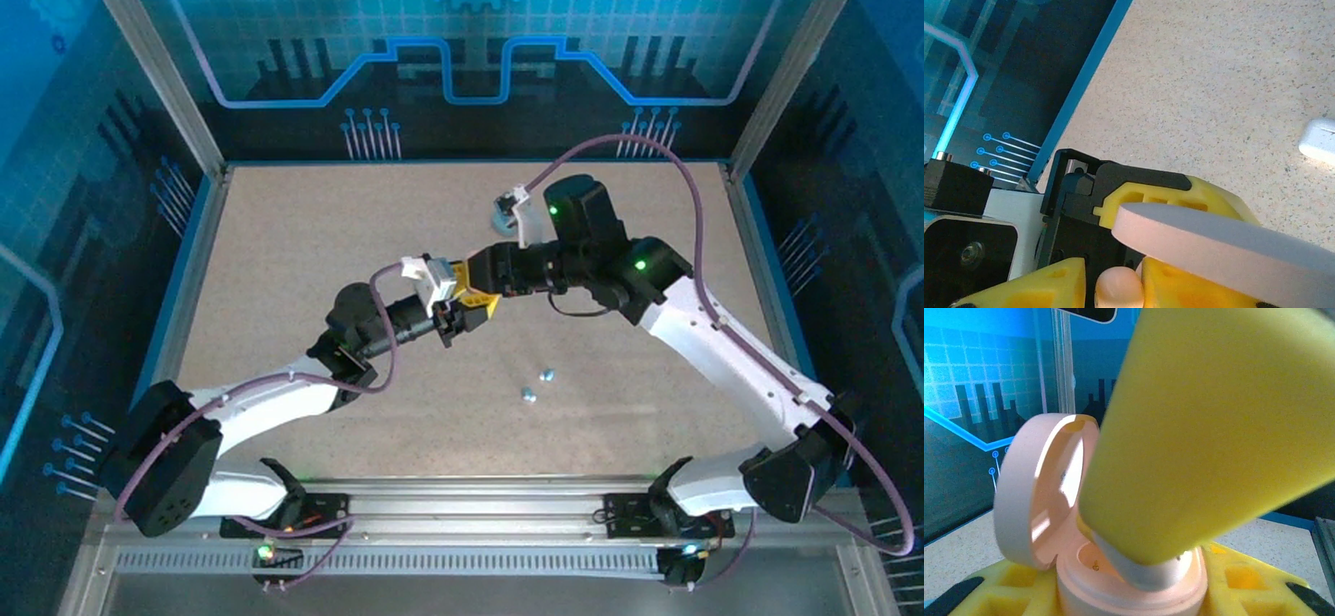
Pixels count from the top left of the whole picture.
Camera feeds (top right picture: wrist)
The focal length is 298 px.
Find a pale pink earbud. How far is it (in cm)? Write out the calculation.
Position in the image: (1119, 296)
Edges: (1094, 302), (1144, 300)
Size in pixels = √((1144 - 1094)² + (302 - 300)²) = 50 px
True size ≈ 1.4 cm
Depth = focal length · true size / size in pixels = 298 · 1.4 / 50 = 8.3 cm
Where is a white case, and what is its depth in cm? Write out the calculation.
Position in the image: (1328, 140)
Edges: (1323, 161), (1334, 120)
Size in pixels = √((1334 - 1323)² + (161 - 120)²) = 42 px
True size ≈ 4.6 cm
Depth = focal length · true size / size in pixels = 298 · 4.6 / 42 = 32.6 cm
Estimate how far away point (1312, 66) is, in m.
0.359
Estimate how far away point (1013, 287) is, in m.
0.071
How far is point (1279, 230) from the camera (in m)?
0.336
